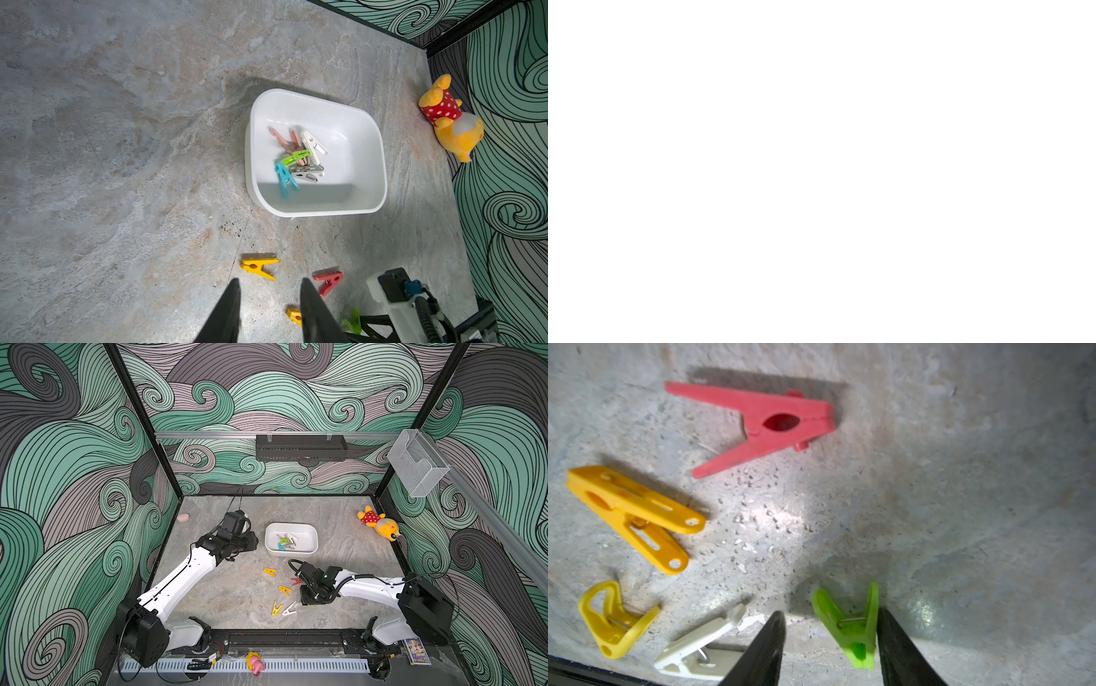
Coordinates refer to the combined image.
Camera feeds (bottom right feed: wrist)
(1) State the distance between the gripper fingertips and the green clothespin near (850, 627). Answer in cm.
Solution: 1.1 cm
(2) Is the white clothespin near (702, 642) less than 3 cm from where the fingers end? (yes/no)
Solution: No
